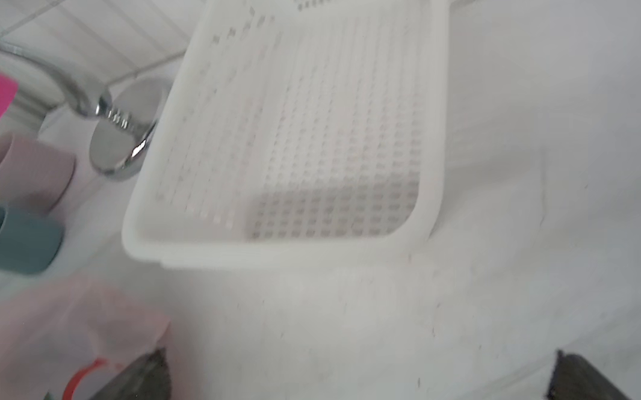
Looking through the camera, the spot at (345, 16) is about 46.0 cm away.
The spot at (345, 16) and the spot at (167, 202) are 27.6 cm apart.
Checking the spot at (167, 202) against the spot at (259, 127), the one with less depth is the spot at (167, 202).
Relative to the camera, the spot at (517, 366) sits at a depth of 25.6 cm.
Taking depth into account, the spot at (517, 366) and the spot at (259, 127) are 31.8 cm apart.
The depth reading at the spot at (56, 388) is 32.1 cm.
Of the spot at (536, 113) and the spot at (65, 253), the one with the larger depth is the spot at (65, 253).
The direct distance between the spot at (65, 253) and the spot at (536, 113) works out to 59.5 cm.
